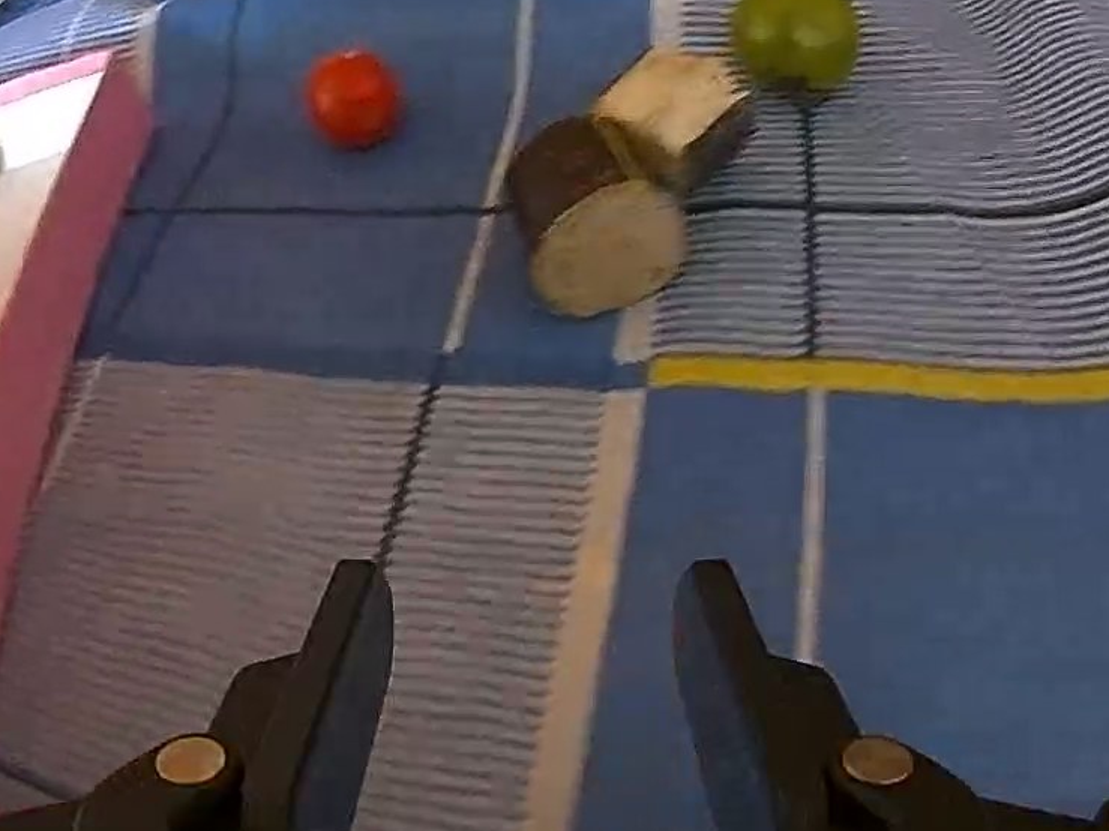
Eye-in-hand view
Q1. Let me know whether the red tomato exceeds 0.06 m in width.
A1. Nope

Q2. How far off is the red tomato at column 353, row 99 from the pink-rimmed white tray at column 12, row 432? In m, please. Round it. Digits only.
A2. 0.12

